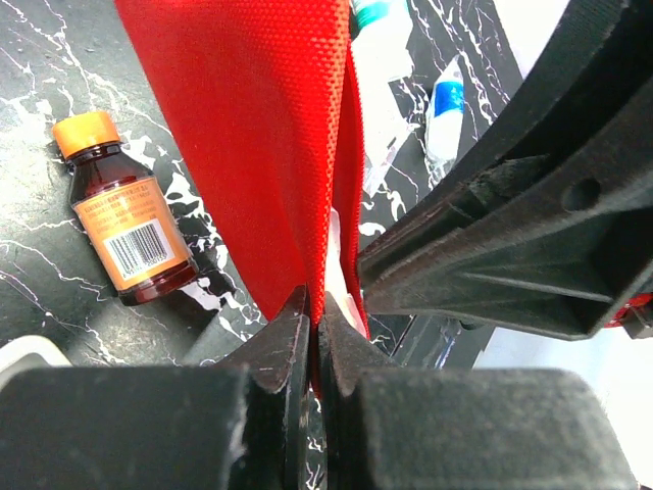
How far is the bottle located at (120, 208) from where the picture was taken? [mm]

The camera is 197 mm from the bottle located at (120, 208).

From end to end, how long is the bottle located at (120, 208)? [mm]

97 mm end to end.

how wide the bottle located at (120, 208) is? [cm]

Somewhere near 4.1 cm.

